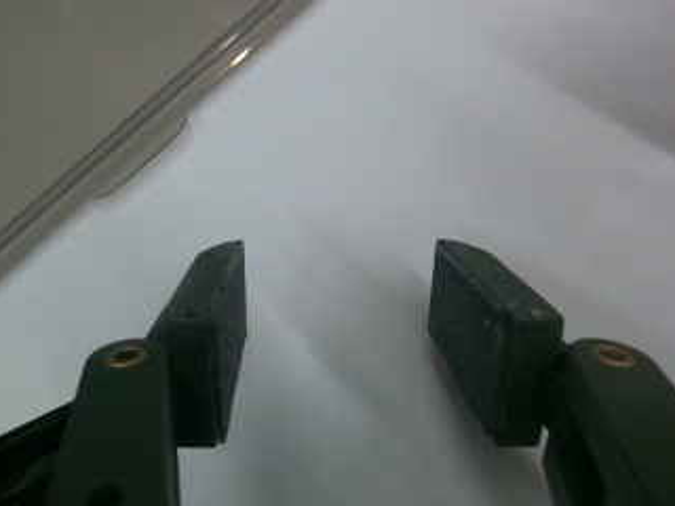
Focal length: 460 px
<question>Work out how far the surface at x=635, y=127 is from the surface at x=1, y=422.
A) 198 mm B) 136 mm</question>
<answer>A</answer>
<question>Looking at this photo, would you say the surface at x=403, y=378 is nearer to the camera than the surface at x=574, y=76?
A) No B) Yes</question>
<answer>B</answer>
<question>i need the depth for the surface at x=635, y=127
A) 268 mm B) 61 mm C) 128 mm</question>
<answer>C</answer>
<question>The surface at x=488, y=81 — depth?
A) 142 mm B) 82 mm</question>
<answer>A</answer>
